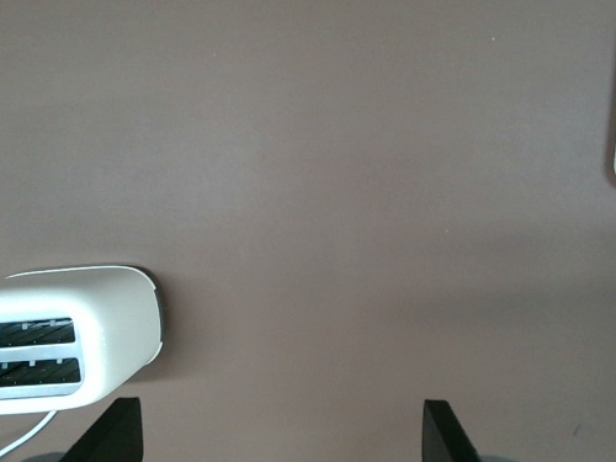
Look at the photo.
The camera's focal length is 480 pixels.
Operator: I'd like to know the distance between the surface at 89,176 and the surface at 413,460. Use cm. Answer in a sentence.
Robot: My estimate is 56.5 cm.
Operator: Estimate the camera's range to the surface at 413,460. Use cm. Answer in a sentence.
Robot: Its depth is about 62.1 cm.
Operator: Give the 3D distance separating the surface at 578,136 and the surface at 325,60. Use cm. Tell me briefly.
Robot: roughly 32.7 cm
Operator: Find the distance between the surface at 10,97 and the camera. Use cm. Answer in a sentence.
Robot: The camera is 61.9 cm from the surface at 10,97.
